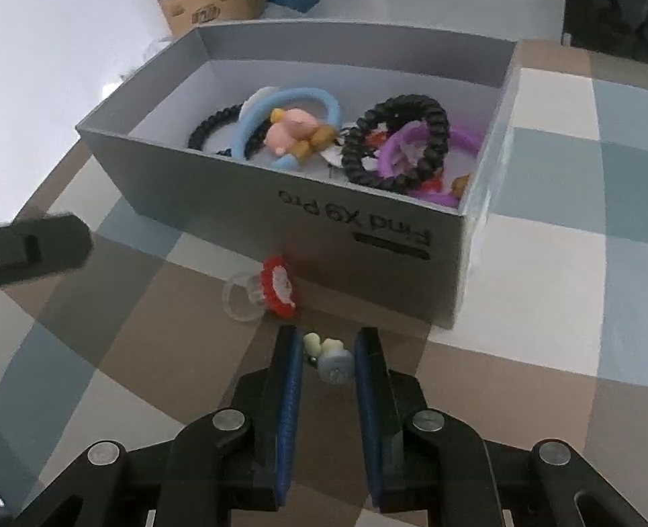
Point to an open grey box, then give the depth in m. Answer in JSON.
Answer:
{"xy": [319, 195], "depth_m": 0.114}

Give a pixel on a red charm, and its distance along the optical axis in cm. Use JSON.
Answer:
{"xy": [275, 286], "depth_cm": 15.0}

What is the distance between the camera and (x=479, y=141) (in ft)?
0.58

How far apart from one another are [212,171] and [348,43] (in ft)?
0.32

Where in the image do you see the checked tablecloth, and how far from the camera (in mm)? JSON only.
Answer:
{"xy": [621, 276], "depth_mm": 134}

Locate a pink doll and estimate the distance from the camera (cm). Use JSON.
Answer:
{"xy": [292, 128], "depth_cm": 19.0}

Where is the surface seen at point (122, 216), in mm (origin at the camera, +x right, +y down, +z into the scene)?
(-116, -25, 218)

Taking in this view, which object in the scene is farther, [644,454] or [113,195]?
[113,195]

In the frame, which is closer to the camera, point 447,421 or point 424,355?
point 447,421

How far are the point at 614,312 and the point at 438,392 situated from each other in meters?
0.07

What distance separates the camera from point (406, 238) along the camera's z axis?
110 mm

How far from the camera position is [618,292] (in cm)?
13.1

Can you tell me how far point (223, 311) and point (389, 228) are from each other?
0.291ft

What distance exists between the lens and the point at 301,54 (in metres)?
0.19

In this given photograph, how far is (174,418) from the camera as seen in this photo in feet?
0.48

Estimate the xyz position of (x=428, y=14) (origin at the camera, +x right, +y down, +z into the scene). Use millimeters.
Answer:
(328, -776, 1103)

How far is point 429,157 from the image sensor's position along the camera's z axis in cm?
15.1

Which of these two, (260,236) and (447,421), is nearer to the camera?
(447,421)

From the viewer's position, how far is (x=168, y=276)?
0.19m

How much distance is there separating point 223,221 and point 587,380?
0.493 feet

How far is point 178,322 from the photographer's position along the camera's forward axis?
0.17 metres
